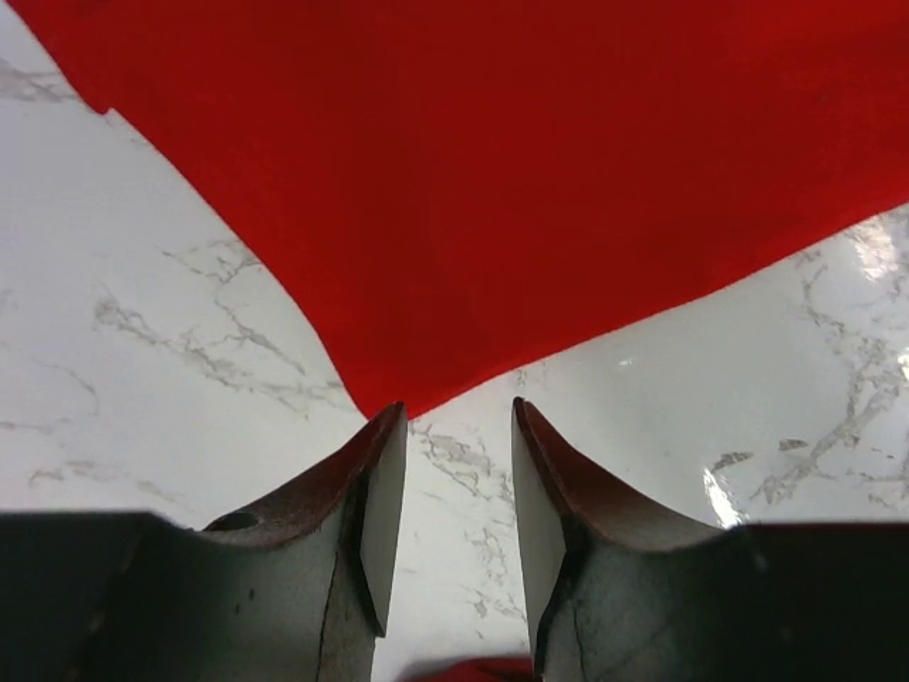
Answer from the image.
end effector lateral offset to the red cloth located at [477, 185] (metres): right 0.006
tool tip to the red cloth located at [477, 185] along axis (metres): 0.050
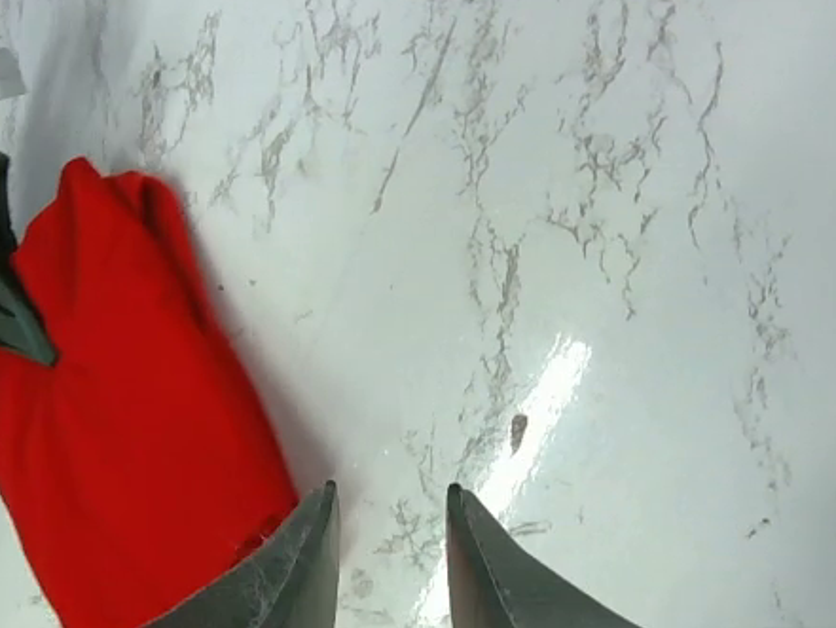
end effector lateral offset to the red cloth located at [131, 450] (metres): left 0.146
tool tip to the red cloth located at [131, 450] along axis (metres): 0.168
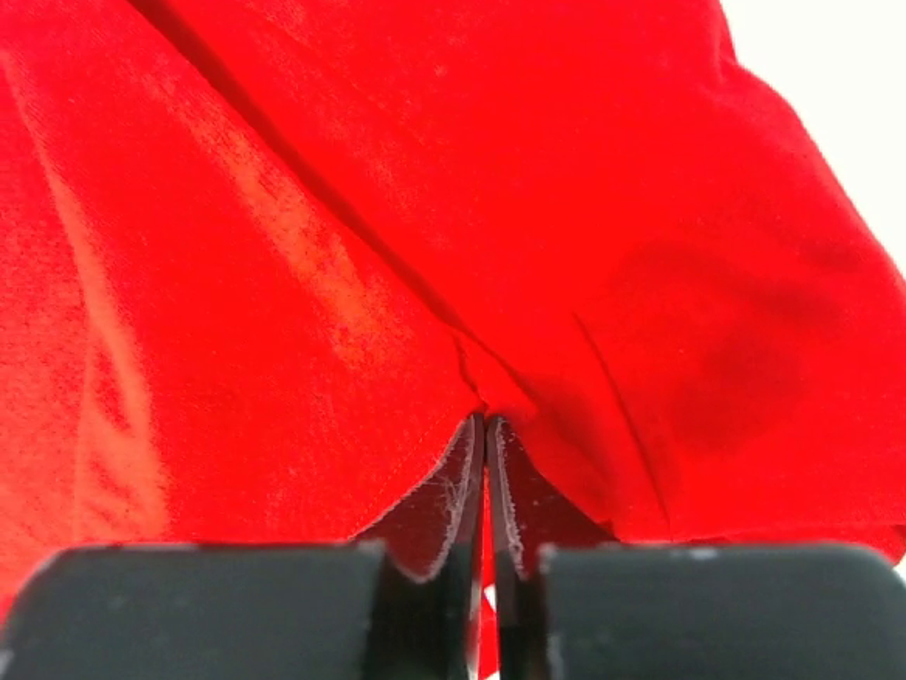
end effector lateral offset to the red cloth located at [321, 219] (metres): left 0.035
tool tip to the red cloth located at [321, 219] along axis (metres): 0.025
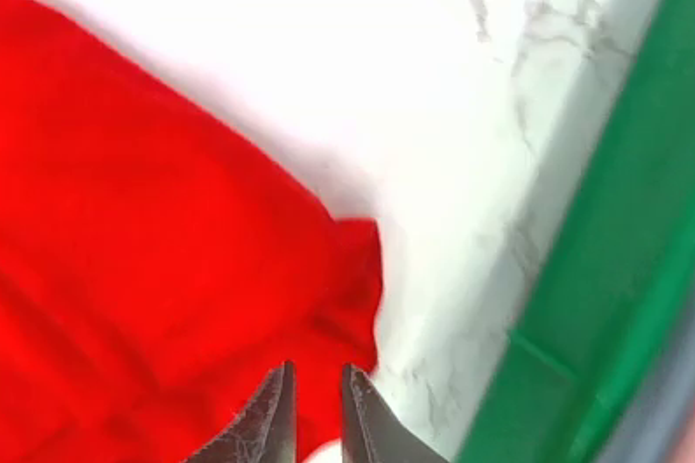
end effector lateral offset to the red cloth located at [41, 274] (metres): left 0.072
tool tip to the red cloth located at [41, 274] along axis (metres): 0.039
